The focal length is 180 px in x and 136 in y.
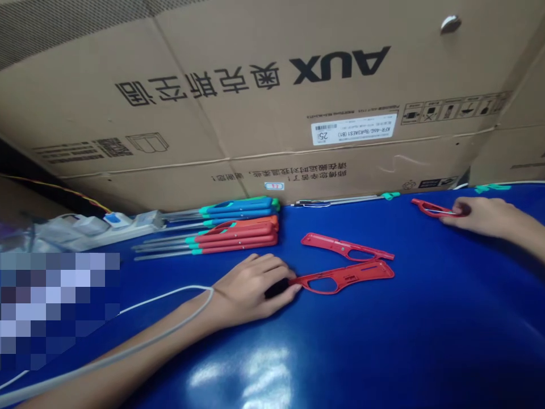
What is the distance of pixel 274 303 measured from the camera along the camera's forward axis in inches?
8.99

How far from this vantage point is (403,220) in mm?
324

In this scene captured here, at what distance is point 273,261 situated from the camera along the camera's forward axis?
0.257m

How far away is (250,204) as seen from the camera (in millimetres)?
381

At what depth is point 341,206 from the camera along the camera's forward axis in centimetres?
41.1

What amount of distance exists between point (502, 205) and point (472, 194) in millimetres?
186

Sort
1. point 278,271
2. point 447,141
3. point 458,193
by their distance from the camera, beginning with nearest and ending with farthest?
point 278,271 → point 447,141 → point 458,193

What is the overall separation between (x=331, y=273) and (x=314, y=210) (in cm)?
19.5

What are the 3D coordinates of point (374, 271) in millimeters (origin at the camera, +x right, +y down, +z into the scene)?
(151, 132, 247)

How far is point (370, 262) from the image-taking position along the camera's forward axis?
0.855 ft

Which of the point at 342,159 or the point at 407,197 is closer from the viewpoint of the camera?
the point at 342,159

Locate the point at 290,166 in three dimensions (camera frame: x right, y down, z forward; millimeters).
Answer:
(40, -104, 373)

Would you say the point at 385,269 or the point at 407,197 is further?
the point at 407,197

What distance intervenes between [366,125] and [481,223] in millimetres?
270

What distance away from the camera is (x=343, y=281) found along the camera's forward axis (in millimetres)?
246

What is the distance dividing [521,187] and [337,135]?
18.94 inches

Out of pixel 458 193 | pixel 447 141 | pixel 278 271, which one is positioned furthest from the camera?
pixel 458 193

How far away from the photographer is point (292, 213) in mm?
425

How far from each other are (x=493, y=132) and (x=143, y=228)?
30.32 inches

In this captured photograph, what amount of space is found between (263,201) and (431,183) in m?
0.396

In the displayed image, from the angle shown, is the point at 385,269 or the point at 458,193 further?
the point at 458,193

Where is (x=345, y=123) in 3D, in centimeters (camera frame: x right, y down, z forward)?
(12.6, -18.3, 29.4)

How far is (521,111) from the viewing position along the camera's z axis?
1.337 feet
